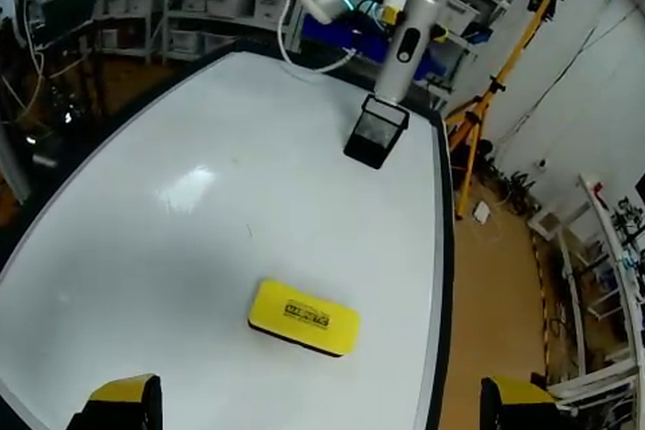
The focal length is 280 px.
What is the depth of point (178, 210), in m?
0.326
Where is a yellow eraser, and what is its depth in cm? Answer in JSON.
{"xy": [321, 325], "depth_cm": 28.1}
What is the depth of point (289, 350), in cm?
28.4
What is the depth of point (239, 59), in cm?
57.8
